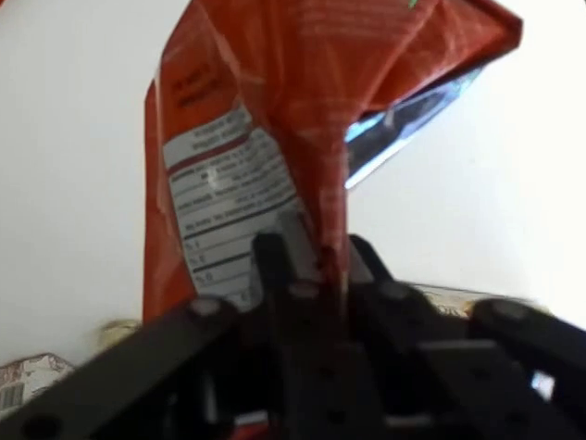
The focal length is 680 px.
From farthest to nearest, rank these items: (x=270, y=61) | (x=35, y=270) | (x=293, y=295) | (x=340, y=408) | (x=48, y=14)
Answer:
(x=35, y=270)
(x=48, y=14)
(x=270, y=61)
(x=293, y=295)
(x=340, y=408)

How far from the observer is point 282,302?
0.422 ft

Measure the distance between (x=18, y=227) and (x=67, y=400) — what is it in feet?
1.50

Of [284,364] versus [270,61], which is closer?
[284,364]

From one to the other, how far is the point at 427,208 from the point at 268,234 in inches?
16.17

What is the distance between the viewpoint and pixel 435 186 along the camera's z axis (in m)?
0.53

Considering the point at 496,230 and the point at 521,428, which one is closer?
the point at 521,428

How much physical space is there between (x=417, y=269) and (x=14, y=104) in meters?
0.37

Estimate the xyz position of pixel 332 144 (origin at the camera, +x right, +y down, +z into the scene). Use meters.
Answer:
(0.008, -0.016, 0.142)

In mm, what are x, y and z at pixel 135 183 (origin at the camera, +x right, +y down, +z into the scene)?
(-116, -27, 491)

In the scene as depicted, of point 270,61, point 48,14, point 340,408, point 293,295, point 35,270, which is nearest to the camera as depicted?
point 340,408

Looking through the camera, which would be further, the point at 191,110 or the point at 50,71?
the point at 50,71

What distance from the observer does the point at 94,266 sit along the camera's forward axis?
0.57 metres

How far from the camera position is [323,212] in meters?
0.14

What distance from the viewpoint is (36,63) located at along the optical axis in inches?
15.57

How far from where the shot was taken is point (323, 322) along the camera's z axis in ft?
0.40

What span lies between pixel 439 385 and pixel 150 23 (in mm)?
331

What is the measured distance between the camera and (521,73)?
0.46 m

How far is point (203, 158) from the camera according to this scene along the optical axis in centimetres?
16.5

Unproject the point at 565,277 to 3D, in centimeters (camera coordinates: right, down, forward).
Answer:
(23.7, 5.0, 65.5)

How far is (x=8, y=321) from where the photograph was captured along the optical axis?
623 mm

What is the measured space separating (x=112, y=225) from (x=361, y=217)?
197 millimetres

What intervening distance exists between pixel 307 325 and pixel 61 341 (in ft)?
1.97
